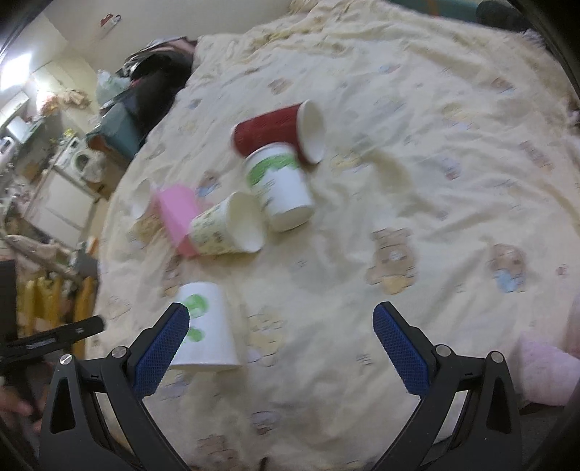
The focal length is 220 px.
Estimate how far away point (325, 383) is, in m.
0.165
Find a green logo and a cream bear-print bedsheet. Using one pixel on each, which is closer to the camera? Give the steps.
Green logo: at (274, 162), depth ~ 23.2 cm
Cream bear-print bedsheet: at (444, 187), depth ~ 20.0 cm
Compare the depths: 20.0 < 23.2
Closer to the camera: cream bear-print bedsheet
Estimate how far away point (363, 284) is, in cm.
19.9
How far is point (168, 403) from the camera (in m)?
0.189
